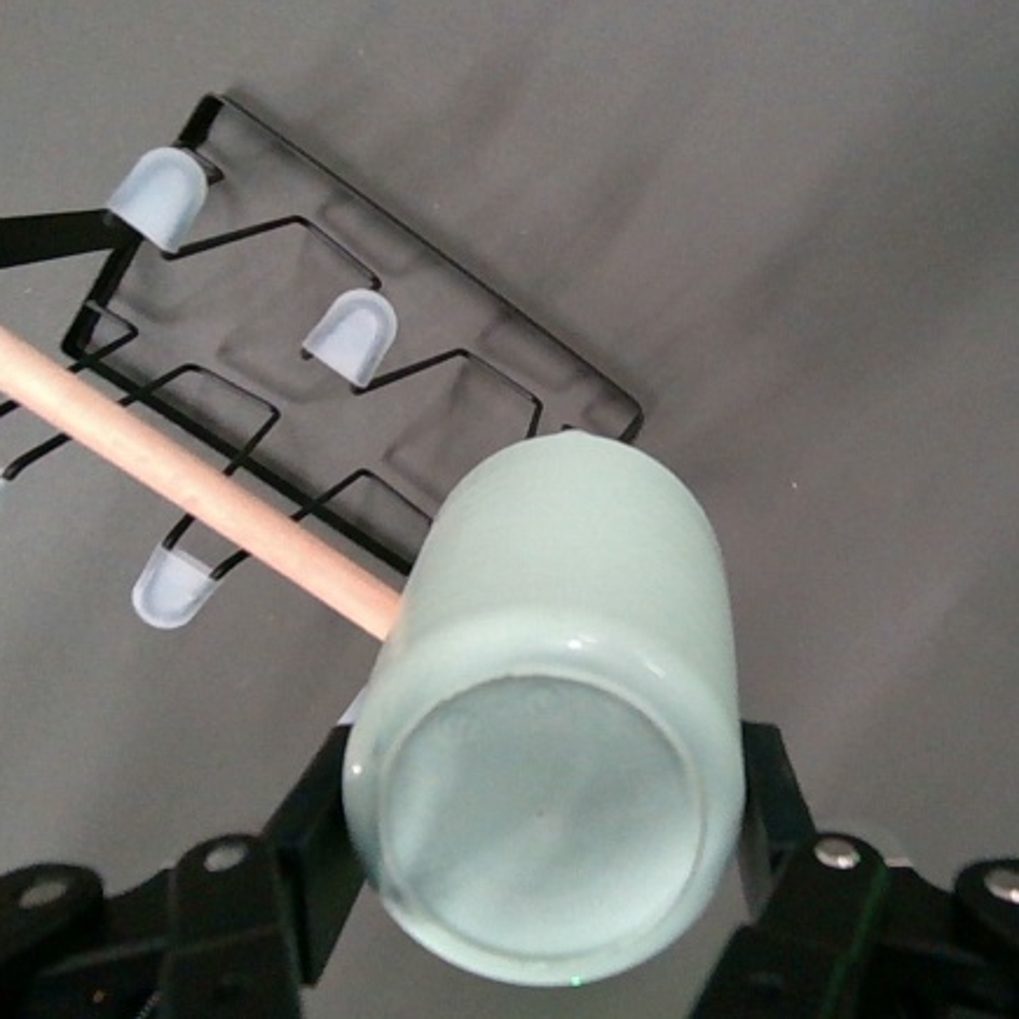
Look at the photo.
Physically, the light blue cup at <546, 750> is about 0.091 m in length.
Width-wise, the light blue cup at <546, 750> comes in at 0.054 m.
